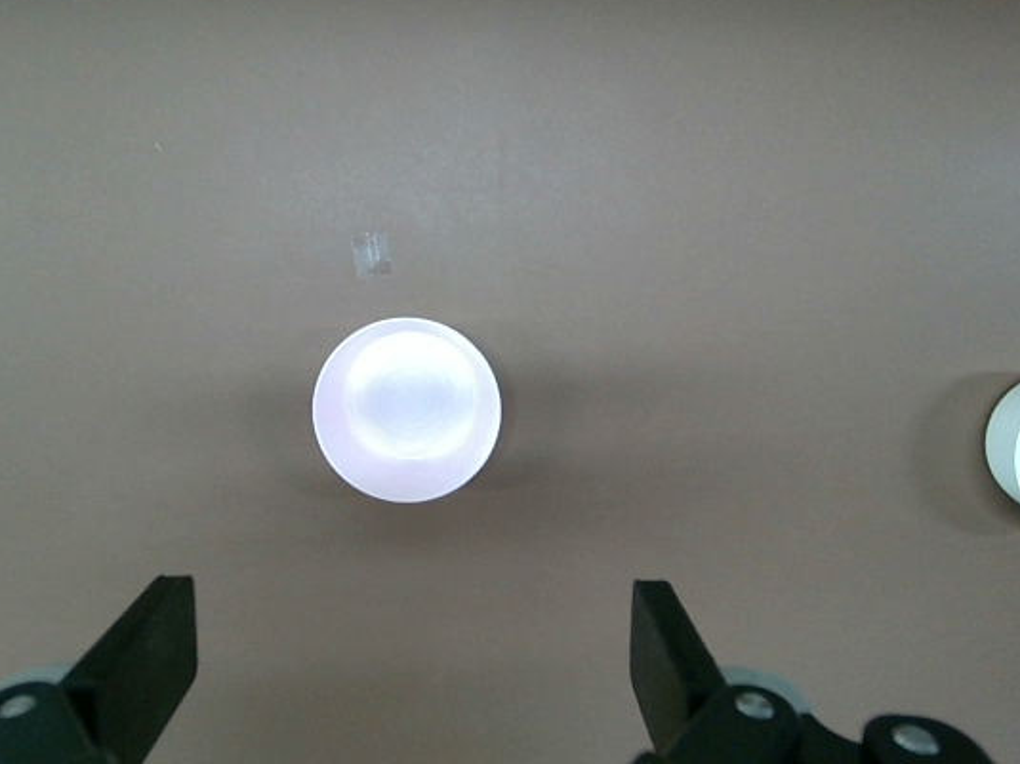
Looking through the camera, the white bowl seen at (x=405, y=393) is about 51.4 centimetres away.
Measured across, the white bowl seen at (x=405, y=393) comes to 12.1 centimetres.
